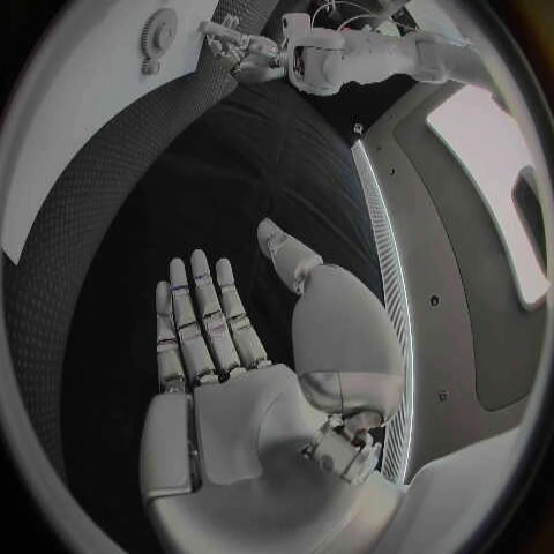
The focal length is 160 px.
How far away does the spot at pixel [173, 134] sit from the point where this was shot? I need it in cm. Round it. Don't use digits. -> twenty-seven centimetres
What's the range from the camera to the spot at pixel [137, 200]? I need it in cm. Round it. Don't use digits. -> twenty-two centimetres
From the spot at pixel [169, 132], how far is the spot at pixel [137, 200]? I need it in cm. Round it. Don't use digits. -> fourteen centimetres
